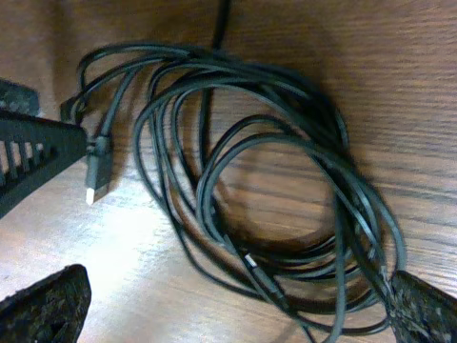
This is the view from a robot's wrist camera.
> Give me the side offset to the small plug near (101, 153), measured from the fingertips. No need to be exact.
Left by 8 cm.
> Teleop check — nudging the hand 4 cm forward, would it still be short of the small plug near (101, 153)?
Yep.
